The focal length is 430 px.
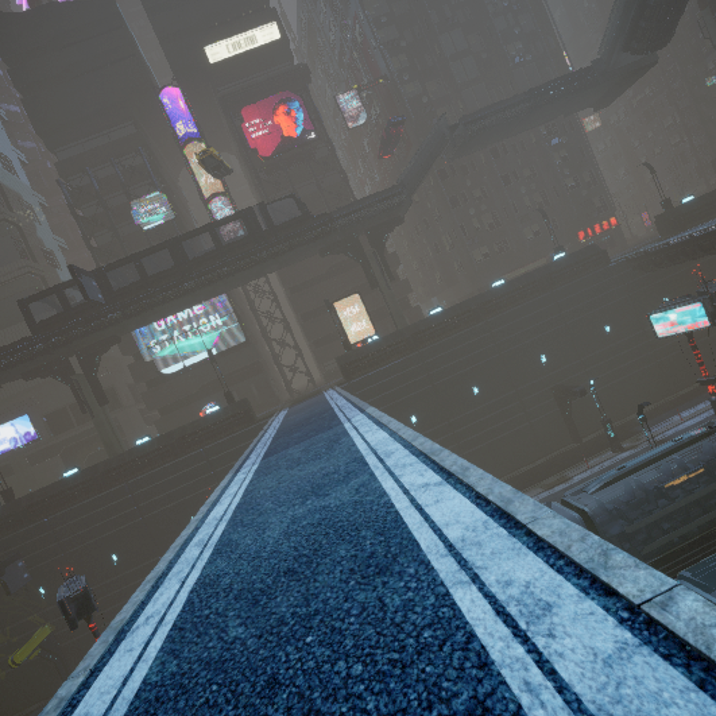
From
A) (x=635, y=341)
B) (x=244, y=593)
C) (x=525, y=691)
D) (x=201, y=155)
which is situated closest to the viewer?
(x=525, y=691)

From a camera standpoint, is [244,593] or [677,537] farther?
[677,537]

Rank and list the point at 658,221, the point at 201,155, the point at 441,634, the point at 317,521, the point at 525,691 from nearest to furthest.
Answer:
the point at 525,691, the point at 441,634, the point at 317,521, the point at 201,155, the point at 658,221

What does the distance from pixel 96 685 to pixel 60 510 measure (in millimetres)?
34019

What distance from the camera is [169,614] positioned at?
16.1 feet

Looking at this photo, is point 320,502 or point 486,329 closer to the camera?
point 320,502

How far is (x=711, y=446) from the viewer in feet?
61.8

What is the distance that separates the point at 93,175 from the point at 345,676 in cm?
5001

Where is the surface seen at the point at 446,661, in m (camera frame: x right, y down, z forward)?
(0.54, 1.83, 2.55)

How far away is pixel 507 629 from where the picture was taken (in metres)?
2.61

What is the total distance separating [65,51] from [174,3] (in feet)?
38.0

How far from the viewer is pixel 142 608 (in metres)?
5.48

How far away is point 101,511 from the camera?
3079 centimetres

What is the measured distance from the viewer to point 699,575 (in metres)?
16.8

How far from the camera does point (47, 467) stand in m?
44.4

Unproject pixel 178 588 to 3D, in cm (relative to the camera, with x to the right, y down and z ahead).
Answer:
(-237, 306, 556)

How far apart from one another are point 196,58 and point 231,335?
27.4 meters

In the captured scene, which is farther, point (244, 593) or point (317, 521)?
point (317, 521)

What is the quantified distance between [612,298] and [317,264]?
87.1ft

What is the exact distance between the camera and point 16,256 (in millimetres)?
45398

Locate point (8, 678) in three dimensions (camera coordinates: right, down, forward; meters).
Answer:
(-25.04, 23.05, 29.71)

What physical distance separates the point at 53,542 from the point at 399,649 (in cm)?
3751

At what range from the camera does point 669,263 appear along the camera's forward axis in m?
32.7
